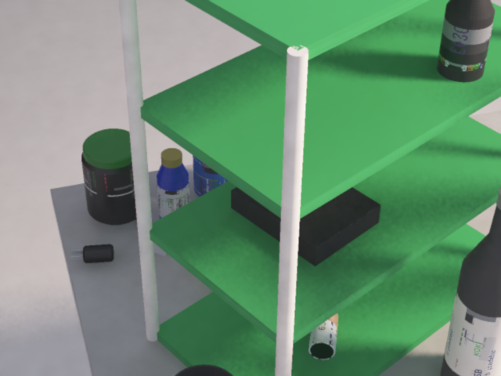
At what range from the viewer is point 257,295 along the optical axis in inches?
42.89

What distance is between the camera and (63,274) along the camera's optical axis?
2.467 meters

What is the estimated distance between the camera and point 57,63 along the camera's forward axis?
322.1cm

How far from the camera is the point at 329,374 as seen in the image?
1.231 metres

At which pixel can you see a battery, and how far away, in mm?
(324,339), 1231 mm

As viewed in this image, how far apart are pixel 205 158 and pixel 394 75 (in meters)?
0.252

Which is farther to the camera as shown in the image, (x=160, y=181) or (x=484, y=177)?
(x=160, y=181)

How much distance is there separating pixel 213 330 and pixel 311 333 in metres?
0.130

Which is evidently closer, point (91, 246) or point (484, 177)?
point (484, 177)

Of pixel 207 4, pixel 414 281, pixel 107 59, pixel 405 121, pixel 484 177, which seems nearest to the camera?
pixel 207 4

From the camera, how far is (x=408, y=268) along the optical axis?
137.8 cm

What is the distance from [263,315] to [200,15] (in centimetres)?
251.9

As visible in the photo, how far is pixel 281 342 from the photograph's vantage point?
1029 mm

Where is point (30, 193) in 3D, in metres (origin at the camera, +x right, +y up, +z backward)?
(-0.599, -0.014, -2.710)

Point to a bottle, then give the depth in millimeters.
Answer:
[172,182], 1404 millimeters

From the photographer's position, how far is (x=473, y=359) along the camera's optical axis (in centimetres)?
117.1

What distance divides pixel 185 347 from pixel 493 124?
27.86 inches

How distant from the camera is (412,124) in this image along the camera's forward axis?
1.039 metres

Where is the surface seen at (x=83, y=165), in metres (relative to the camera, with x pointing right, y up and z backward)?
(-0.237, 0.032, -1.416)
